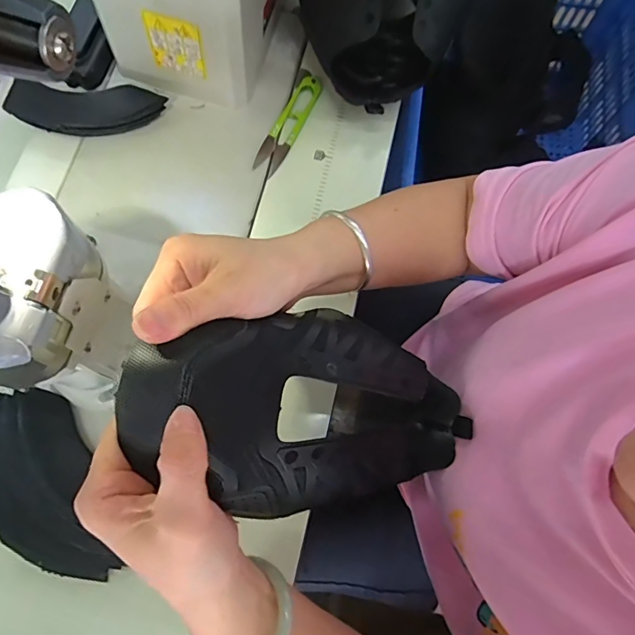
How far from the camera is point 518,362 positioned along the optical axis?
0.998ft

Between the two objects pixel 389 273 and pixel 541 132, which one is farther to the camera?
pixel 541 132

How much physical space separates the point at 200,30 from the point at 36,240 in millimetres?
255

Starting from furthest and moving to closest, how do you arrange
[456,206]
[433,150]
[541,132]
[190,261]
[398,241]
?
[541,132], [433,150], [456,206], [398,241], [190,261]

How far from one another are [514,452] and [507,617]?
9.1 cm

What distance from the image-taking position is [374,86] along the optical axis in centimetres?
44.6

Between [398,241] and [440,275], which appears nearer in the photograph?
[398,241]

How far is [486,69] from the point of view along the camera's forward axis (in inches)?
36.31

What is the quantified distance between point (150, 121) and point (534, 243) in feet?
1.20

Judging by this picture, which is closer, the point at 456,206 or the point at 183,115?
the point at 456,206

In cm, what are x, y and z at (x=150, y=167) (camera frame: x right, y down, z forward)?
(-16.0, -14.4, 43.9)

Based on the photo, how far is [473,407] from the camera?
0.34 metres

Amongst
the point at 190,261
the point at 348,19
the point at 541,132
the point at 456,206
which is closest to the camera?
the point at 190,261

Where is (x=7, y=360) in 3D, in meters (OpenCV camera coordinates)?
(-0.152, 0.021, 0.224)

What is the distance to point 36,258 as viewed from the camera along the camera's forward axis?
23.1cm

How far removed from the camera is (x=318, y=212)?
451 millimetres

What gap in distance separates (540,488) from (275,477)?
6.03 inches

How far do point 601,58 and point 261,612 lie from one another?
3.659 ft

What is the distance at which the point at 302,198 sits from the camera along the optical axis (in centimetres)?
45.4

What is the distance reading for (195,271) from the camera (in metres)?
0.25

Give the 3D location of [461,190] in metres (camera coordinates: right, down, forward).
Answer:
(0.119, -0.105, 0.377)

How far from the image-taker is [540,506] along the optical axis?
26.1 centimetres
